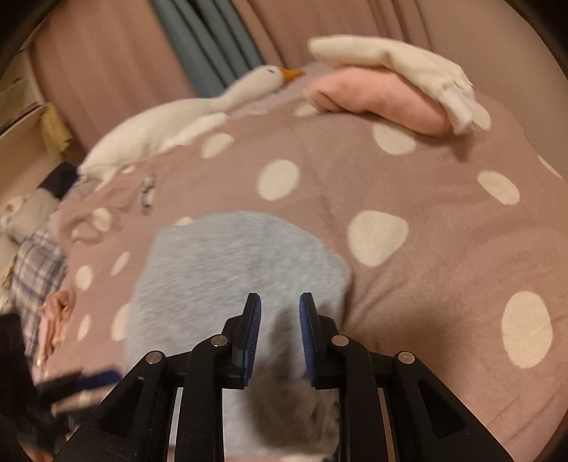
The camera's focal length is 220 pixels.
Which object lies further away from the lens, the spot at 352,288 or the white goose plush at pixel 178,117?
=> white goose plush at pixel 178,117
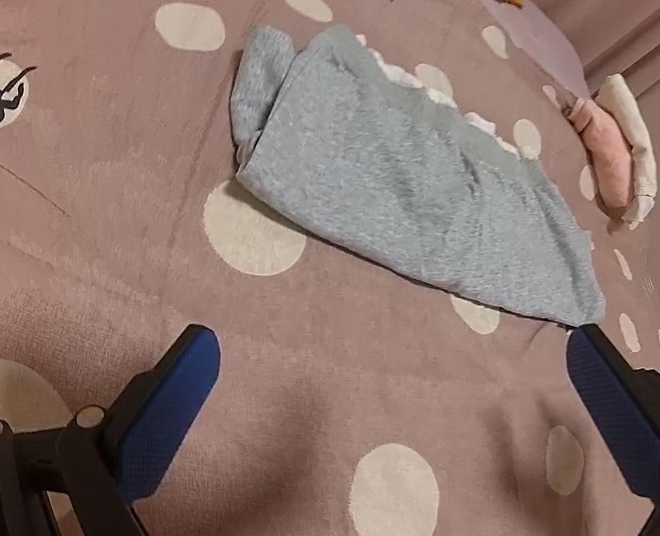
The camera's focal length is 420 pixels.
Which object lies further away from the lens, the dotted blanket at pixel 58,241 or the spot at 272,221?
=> spot at 272,221
